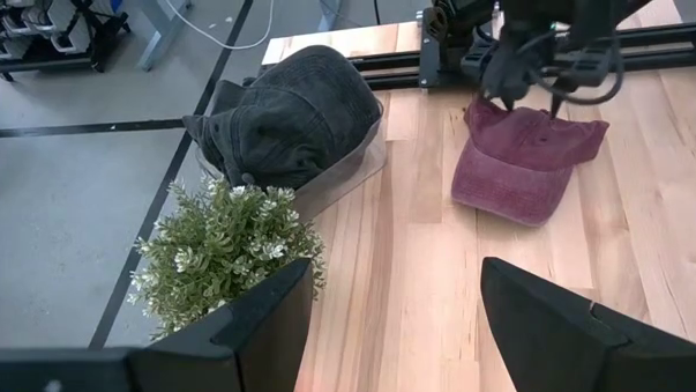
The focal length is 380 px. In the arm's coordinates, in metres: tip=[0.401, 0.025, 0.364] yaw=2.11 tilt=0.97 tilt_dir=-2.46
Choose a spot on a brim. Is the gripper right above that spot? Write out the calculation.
Brim: pixel (517, 192)
Going straight down, the gripper lands: below the picture
Error right in the picture ≈ 0.121 m
Error up in the picture ≈ 0.248 m
Picture right, in the arm's axes = (cos(yaw), sin(yaw)) = (cos(2.11), sin(2.11)) = (-0.513, 0.858)
Picture up, in the arm's axes = (-sin(yaw), cos(yaw)) = (-0.858, -0.513)
Move = error right * picture right + error up * picture up = 0.121 * (-0.513, 0.858) + 0.248 * (-0.858, -0.513) = (-0.275, -0.023) m
Goal = tip + move = (0.401, 0.025) + (-0.275, -0.023) = (0.126, 0.002) m
Length of the move = sqrt((-0.275)^2 + (-0.023)^2) = 0.276 m
Lined up (within 0.02 m)? 0.276 >= 0.02, so no
